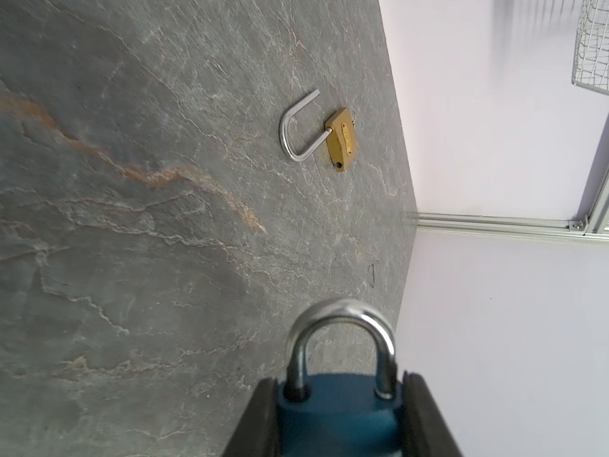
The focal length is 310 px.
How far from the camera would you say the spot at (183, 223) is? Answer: 203mm
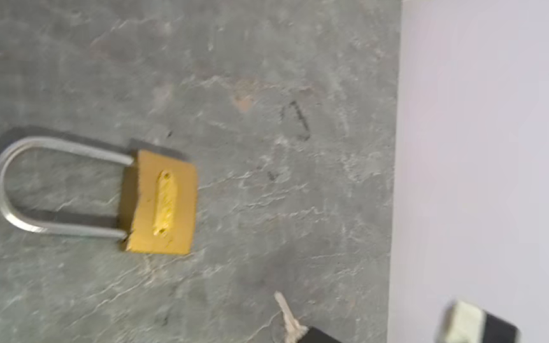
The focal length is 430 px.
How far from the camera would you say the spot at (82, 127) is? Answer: 248mm
